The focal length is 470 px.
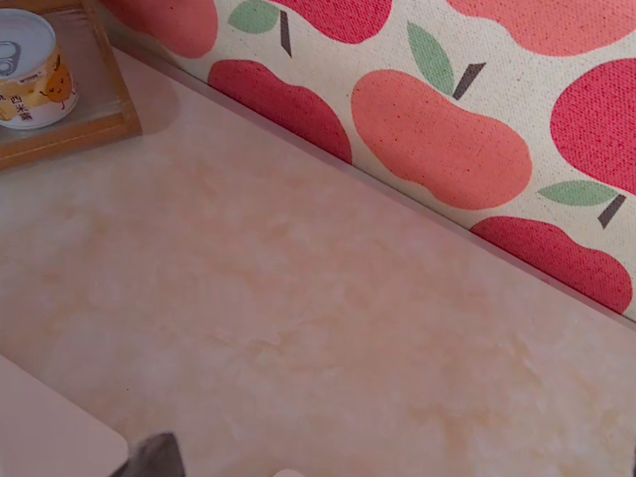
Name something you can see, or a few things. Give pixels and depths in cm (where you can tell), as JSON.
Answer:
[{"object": "narrow wooden rack", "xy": [94, 7]}, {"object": "pull-tab can", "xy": [14, 72], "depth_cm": 43.1}]

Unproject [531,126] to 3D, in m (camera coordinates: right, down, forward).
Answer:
(0.189, -0.092, 0.380)

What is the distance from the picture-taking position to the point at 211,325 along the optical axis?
430 millimetres

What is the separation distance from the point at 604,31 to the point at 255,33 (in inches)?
12.63

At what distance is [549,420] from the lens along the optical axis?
0.41 metres

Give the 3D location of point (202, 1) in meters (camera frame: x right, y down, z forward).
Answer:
(-0.110, -0.221, 0.475)

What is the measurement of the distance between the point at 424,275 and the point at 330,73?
209mm

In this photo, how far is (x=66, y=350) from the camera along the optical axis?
0.42m

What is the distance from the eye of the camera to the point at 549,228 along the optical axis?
45.2 centimetres

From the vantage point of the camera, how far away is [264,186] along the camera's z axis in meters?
0.49

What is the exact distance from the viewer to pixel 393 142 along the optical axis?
479mm

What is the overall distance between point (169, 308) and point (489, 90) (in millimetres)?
324

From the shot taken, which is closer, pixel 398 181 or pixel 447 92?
pixel 447 92

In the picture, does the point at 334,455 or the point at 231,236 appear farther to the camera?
the point at 231,236

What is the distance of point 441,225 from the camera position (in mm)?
488

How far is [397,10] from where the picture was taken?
36.9 centimetres

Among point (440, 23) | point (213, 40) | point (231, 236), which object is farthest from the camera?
point (213, 40)

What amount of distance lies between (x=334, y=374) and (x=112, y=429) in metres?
0.17
